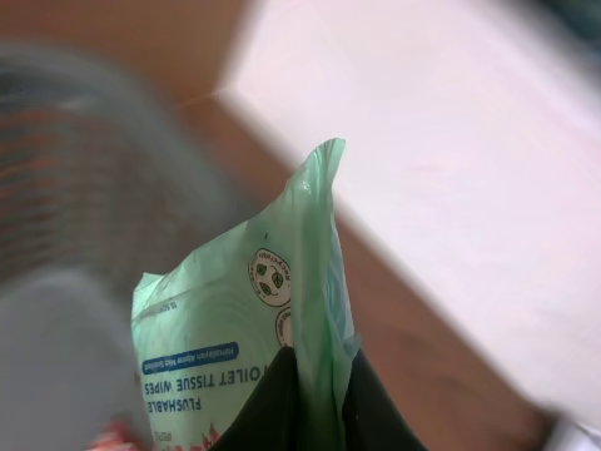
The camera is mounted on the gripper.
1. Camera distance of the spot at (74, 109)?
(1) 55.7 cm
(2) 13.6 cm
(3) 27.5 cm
(3)
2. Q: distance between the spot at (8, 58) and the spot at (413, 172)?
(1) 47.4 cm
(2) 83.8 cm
(1)
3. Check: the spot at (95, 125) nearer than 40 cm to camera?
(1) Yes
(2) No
(1)
